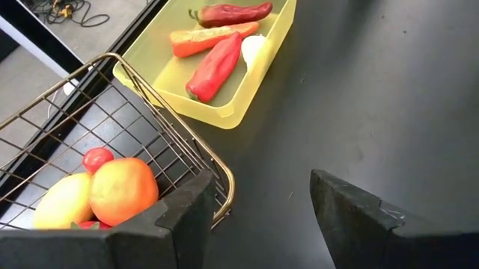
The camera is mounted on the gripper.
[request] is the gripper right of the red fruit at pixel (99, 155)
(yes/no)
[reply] Yes.
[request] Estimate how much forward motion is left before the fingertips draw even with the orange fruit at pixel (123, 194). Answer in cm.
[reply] About 11.5 cm.
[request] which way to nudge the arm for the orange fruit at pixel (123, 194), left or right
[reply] Left.
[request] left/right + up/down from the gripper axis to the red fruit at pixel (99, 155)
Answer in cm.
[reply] Left: 18.1 cm, down: 6.4 cm.
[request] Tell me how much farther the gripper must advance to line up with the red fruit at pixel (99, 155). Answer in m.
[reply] About 0.166 m.
